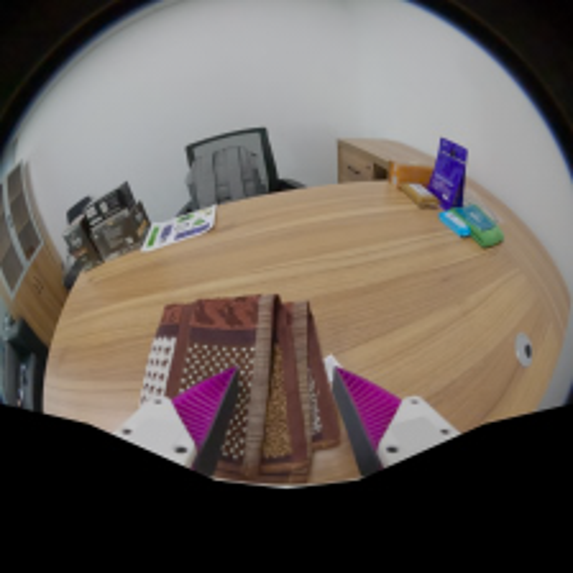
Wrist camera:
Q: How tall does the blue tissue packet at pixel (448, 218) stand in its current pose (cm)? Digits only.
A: 2.2
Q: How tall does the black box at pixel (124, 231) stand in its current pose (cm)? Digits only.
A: 9.3
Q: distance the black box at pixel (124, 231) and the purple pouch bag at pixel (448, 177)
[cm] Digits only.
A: 82.4
